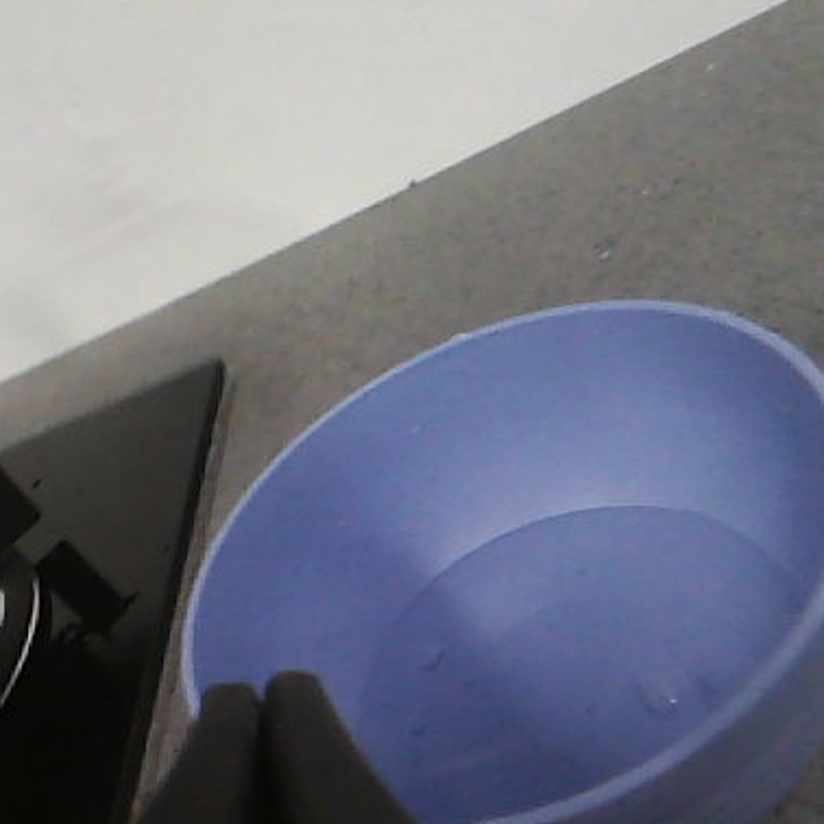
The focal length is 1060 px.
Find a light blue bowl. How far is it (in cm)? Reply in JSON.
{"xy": [561, 556], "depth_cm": 28.4}
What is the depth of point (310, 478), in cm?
28.5
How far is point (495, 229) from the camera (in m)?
0.481
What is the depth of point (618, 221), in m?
0.433
